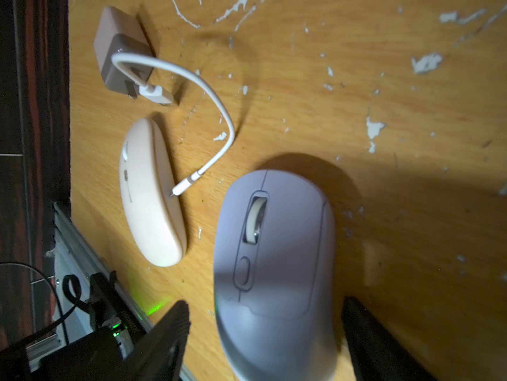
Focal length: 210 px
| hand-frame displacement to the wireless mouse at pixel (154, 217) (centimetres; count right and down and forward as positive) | (-8.2, -0.3, +6.5) |
